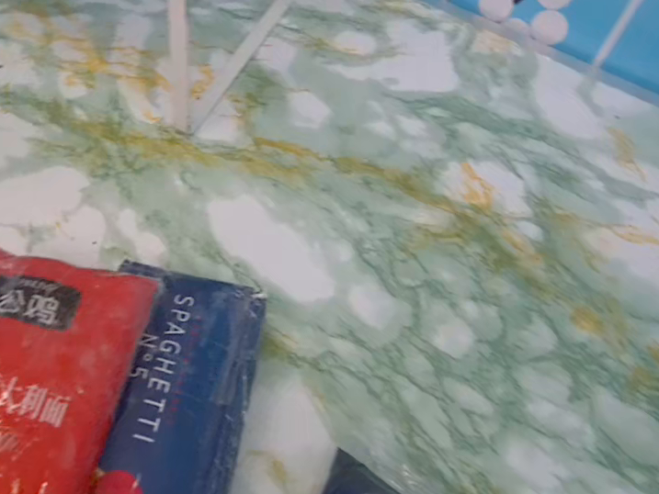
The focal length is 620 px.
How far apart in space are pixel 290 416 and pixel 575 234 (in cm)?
19.3

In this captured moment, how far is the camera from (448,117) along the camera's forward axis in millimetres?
423

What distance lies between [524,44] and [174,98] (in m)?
0.257

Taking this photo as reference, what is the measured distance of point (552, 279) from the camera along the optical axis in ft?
1.197

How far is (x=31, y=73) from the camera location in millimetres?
385

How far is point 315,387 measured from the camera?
0.992ft

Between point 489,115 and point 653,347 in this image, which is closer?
point 653,347

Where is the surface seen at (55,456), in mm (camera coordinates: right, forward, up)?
(-97, 204, -70)

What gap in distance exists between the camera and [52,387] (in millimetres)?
216

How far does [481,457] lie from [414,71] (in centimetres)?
24.6

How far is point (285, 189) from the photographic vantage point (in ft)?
1.205

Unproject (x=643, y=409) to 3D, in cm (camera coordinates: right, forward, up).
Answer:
(13.8, 33.1, -7.1)

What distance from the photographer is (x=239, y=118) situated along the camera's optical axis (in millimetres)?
393

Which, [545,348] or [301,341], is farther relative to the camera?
[545,348]

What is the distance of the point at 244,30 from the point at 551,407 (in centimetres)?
29.3

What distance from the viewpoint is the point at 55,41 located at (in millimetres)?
407

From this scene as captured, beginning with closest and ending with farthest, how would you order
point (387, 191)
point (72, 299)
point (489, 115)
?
point (72, 299) → point (387, 191) → point (489, 115)

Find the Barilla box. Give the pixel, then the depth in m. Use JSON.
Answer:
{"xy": [193, 374], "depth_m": 0.259}
